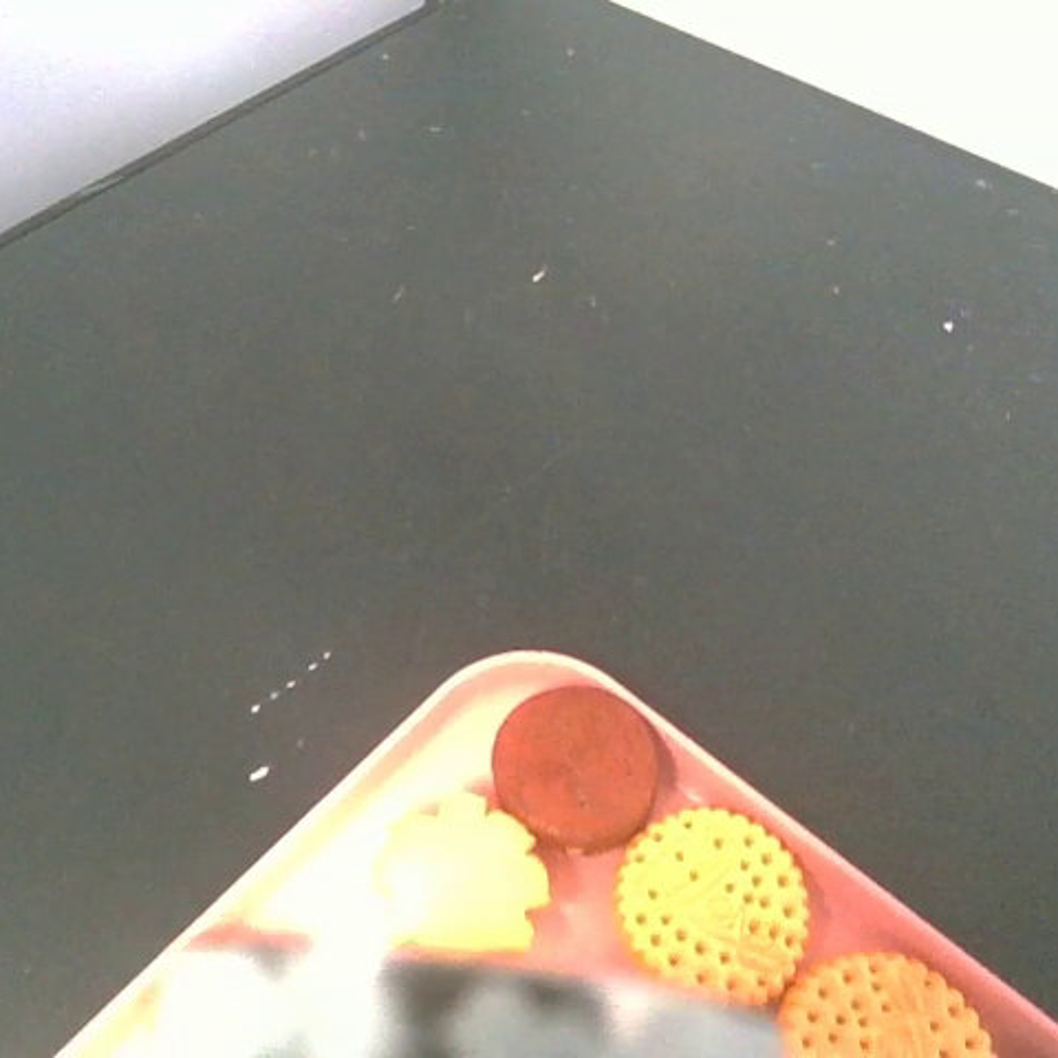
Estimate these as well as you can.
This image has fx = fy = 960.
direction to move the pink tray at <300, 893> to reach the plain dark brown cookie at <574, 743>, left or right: right
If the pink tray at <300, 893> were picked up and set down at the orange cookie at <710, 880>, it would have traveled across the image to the right.
